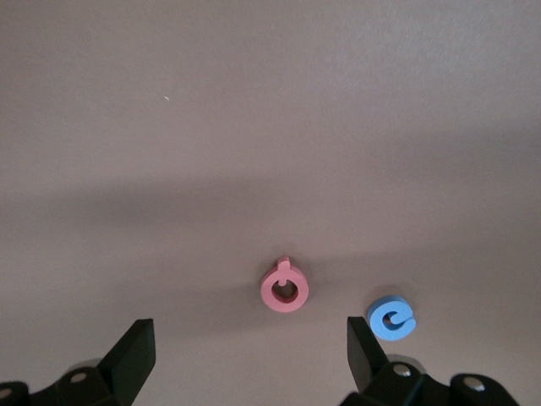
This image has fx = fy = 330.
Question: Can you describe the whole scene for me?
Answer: The view looks onto a plain, greyish-beige surface with soft shadows across it. A pink ring-shaped piece with a small tab and a blue curled piece lie near the lower part of the view. Two black gripper jaws with visible screws or round fittings reach in from the bottom corners.

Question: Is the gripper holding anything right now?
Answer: No, the gripper's black jaws are open with nothing held between them.

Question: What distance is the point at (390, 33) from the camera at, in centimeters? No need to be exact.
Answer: 19 centimetres.

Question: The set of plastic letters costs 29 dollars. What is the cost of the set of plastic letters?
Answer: The set of plastic letters costs 29 dollars.

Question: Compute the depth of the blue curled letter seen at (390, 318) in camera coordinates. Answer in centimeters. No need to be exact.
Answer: 23 centimetres.

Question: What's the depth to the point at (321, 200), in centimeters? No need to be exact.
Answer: 22 centimetres.

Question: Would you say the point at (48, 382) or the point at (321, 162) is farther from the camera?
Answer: The point at (48, 382).

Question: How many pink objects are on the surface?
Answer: There is one pink object.

